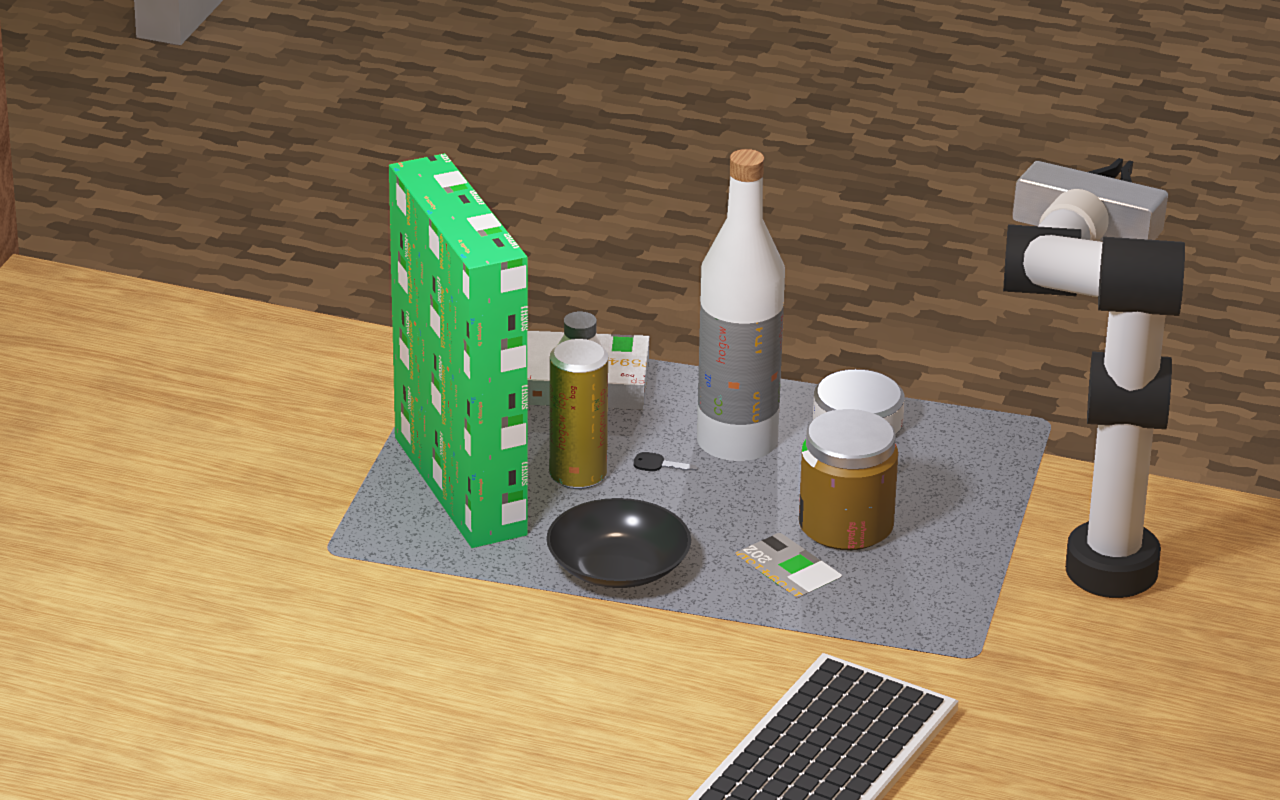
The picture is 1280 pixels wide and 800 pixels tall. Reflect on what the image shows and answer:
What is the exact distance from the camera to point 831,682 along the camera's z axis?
3374mm

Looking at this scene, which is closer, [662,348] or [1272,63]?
[662,348]

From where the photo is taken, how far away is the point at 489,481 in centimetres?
352.8

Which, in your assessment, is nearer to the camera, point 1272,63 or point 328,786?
point 328,786

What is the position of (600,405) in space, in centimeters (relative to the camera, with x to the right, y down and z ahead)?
(-3.6, 0.5, 359.8)

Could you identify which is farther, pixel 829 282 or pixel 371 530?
pixel 829 282

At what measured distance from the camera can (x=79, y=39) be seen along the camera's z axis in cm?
636.5

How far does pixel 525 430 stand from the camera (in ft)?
11.532

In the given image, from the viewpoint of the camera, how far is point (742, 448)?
3.677 metres

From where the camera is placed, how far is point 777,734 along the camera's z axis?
331.2 cm

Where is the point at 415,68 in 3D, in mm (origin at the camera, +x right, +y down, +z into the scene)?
(-356, -525, 6300)

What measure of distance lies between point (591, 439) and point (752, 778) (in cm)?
46.5

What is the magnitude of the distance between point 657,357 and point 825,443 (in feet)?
6.798

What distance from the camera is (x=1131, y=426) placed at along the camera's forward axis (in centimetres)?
343.0

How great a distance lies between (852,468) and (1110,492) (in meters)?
0.228

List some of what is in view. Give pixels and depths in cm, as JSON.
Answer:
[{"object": "can", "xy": [578, 413], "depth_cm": 359.2}, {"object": "key", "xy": [657, 463], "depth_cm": 367.4}]

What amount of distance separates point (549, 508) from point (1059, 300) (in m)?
2.243

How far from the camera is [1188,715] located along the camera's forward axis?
3.370m
